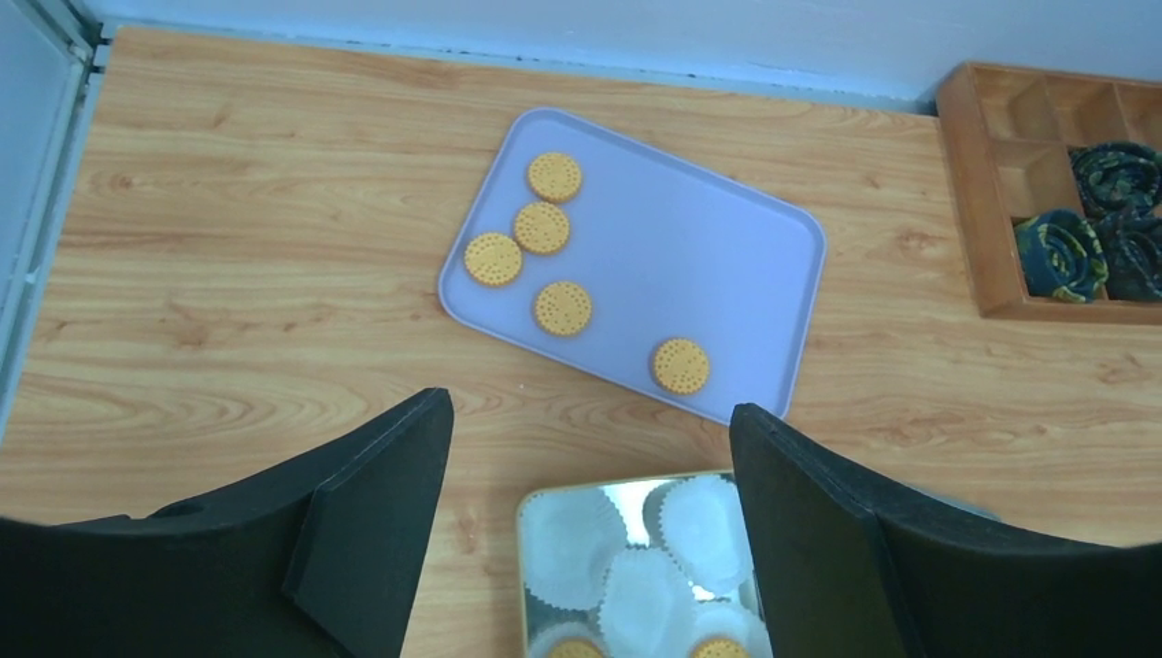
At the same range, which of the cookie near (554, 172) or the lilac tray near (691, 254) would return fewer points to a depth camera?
The cookie

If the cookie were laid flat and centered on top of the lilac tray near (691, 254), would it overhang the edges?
No

